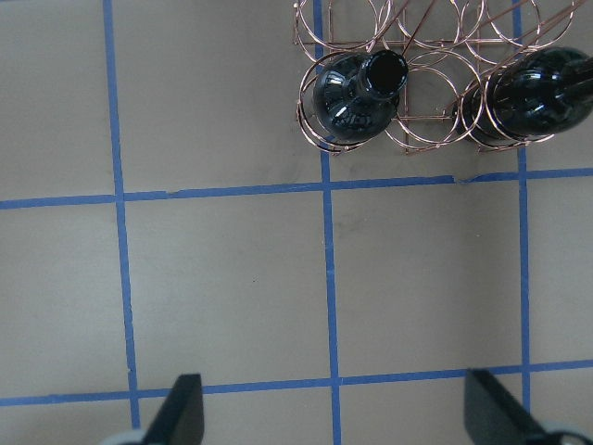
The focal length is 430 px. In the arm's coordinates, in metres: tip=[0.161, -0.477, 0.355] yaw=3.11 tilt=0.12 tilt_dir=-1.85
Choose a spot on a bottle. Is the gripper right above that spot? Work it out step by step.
Bottle: pixel (373, 76)
Going straight down, the gripper lands at: (301, 271)
Gap right in the picture ≈ 0.037 m
Gap up in the picture ≈ 0.144 m
Picture right, in the arm's axes = (cos(yaw), sin(yaw)) = (cos(3.11), sin(3.11)) = (-1.000, 0.032)
Picture up, in the arm's axes = (-sin(yaw), cos(yaw)) = (-0.032, -1.000)
Move = gap right * picture right + gap up * picture up = 0.037 * (-1.000, 0.032) + 0.144 * (-0.032, -1.000) = (-0.042, -0.143) m
New position = tip + move = (0.161, -0.477) + (-0.042, -0.143) = (0.119, -0.620) m
Distance to move = sqrt((-0.042)^2 + (-0.143)^2) = 0.149 m
Lined up (within 0.02 m)? 0.149 >= 0.02, so no
